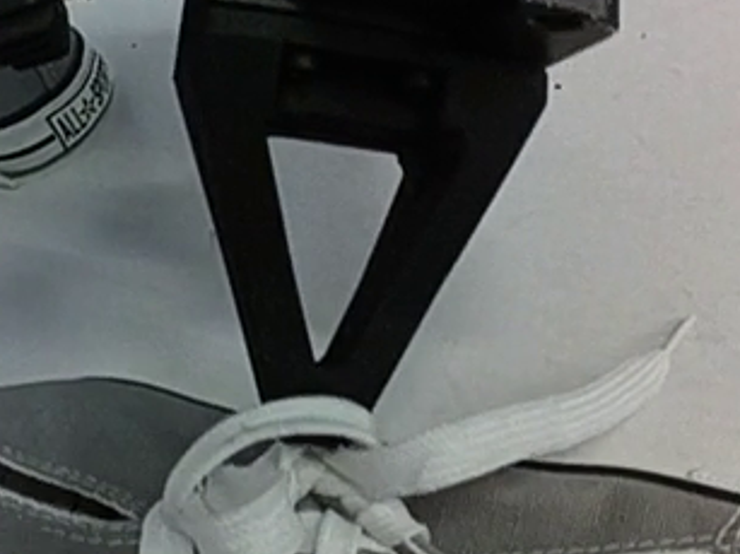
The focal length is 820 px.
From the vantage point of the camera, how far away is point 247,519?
144mm

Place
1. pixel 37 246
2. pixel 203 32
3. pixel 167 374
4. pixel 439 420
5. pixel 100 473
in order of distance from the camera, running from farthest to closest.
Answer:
pixel 37 246
pixel 167 374
pixel 439 420
pixel 100 473
pixel 203 32

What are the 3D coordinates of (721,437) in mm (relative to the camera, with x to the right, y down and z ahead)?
(87, 40, 188)

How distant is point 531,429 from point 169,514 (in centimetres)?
7.8

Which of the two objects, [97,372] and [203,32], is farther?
[97,372]

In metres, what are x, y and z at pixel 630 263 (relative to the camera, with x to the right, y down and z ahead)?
(0.071, -0.003, 0.218)

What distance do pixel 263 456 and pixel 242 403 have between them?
7.6 centimetres

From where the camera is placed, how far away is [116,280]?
259 millimetres

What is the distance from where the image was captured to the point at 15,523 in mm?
163

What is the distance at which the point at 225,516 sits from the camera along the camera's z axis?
0.144 m

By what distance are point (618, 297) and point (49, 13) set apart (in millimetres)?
157

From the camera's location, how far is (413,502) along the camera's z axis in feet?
0.544

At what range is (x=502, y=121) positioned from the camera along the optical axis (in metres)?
0.146

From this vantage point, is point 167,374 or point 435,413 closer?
point 435,413

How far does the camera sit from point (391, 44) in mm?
137

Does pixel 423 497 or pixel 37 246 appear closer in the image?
pixel 423 497

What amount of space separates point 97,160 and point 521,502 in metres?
0.206

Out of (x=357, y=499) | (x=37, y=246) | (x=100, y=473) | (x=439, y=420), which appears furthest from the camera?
(x=37, y=246)

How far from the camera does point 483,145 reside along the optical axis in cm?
14.6

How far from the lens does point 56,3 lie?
5.23 inches

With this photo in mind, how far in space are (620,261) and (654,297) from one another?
0.56 inches

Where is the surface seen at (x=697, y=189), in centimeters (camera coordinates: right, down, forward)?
(9.5, -2.3, 22.3)

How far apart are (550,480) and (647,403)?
0.043m
